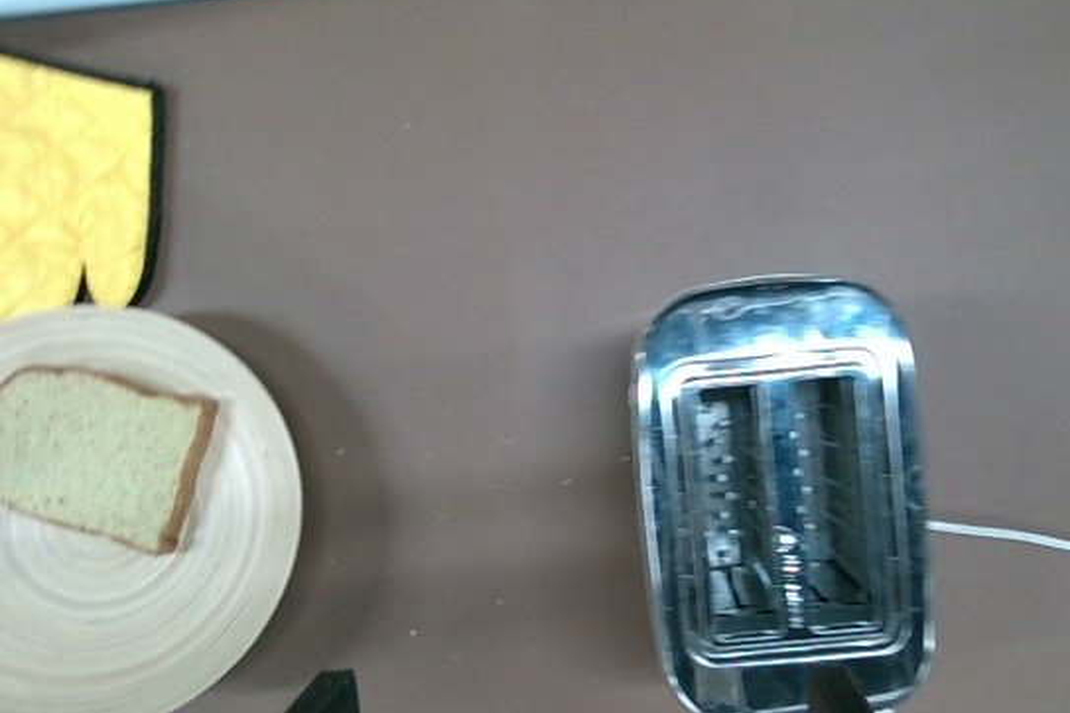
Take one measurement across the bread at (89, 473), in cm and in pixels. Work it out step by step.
Actual size ~ 11.9 cm
Edge pixels: (76, 528), (114, 377)
Size in pixels = sqrt((114 - 76)**2 + (528 - 377)**2) = 156 px
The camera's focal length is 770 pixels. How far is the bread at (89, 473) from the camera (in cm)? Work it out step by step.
Distance = focal length * actual size / size in pixels = 770 * 11.9 / 156 = 58.7 cm
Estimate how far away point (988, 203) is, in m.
0.59
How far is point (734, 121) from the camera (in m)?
0.59
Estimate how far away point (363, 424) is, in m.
0.60
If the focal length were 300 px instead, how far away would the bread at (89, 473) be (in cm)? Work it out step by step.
Distance = focal length * actual size / size in pixels = 300 * 11.9 / 156 = 22.9 cm
